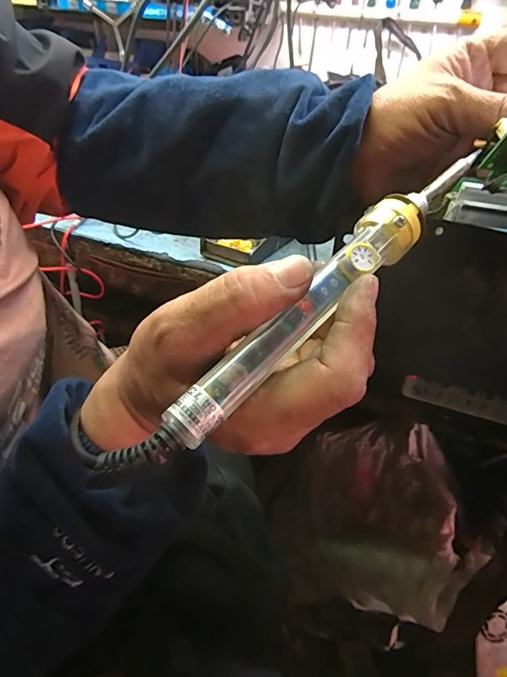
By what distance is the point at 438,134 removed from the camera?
0.268m

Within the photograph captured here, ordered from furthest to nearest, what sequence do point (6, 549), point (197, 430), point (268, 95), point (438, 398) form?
point (438, 398) → point (268, 95) → point (6, 549) → point (197, 430)

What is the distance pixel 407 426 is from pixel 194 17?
919mm

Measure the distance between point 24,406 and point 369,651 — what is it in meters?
0.895

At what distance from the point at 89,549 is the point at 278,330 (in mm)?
140

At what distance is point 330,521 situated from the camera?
0.827 meters

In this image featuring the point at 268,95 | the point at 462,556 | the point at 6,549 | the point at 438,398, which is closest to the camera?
the point at 6,549

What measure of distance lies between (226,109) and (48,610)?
314 mm

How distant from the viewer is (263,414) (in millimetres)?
172

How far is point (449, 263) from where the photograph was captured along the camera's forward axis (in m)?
0.304

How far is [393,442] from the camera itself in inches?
34.51

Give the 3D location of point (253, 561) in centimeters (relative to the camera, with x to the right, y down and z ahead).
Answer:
(0.0, 22.4, 43.2)

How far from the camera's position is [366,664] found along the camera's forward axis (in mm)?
842

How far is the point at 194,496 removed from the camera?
251mm

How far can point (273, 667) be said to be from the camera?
15.01 inches

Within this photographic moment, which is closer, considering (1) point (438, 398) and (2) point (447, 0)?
(1) point (438, 398)

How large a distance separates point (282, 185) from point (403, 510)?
71.4cm

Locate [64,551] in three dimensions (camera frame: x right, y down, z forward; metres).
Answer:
(-0.091, 0.103, 0.207)

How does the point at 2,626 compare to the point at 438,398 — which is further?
the point at 438,398

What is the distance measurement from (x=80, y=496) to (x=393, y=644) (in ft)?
2.869

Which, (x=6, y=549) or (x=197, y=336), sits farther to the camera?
(x=6, y=549)

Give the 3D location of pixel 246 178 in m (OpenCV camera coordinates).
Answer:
(-0.005, -0.111, 0.304)

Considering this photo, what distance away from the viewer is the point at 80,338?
0.409 metres
